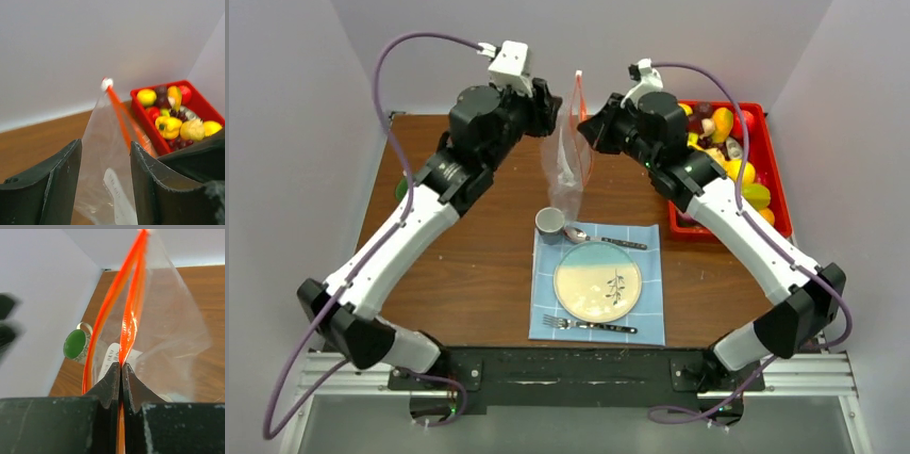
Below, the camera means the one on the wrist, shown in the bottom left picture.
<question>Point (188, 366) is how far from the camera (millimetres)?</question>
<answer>Its depth is about 454 millimetres.</answer>
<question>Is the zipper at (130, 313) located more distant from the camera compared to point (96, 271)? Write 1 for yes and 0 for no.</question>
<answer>0</answer>
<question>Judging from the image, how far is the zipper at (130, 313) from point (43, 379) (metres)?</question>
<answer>approx 0.720 metres</answer>
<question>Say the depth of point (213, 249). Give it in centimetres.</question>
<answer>Maybe 48.5 centimetres.</answer>
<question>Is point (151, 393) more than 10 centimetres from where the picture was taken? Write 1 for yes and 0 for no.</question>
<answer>0</answer>
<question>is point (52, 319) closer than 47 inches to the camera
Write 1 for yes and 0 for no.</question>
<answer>1</answer>
